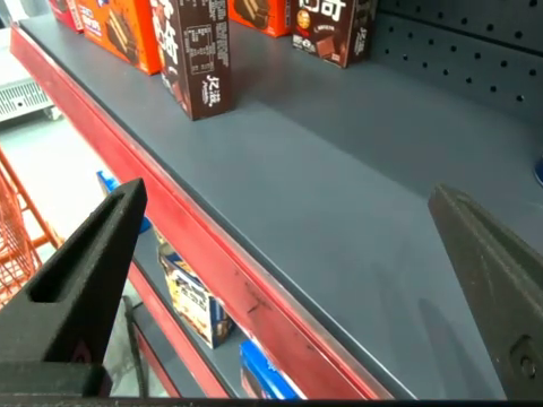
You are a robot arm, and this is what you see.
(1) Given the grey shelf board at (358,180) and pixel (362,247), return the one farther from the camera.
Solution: The grey shelf board at (358,180)
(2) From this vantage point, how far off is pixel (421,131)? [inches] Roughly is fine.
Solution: Approximately 14 in
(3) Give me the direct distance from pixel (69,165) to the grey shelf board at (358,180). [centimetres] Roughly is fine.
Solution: Approximately 167 cm
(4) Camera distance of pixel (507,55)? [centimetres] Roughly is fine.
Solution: Approximately 37 cm
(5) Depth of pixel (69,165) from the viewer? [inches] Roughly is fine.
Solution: Approximately 65 in
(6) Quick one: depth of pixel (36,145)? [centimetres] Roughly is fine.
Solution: Approximately 177 cm
